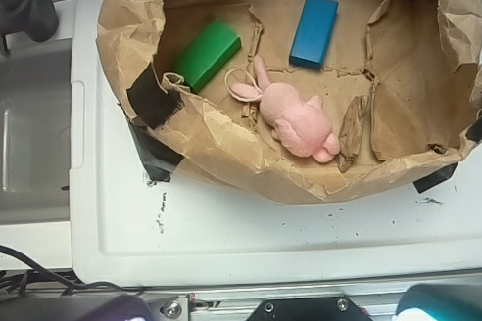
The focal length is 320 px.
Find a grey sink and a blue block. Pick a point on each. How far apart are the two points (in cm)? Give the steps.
Grey sink: pixel (16, 137), depth ≈ 30.2 cm
Blue block: pixel (314, 31), depth ≈ 27.9 cm
Difference across the image ≈ 30.2 cm
Depth difference = 30.2 - 27.9 = 2.3 cm
Distance = sqrt(difference across the image^2 + depth difference^2) = sqrt(30.2^2 + 2.3^2) = 30.3 cm
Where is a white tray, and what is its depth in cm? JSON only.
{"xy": [311, 227], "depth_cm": 28.4}
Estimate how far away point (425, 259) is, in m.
0.280
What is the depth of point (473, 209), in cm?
28.3
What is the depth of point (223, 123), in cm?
17.3
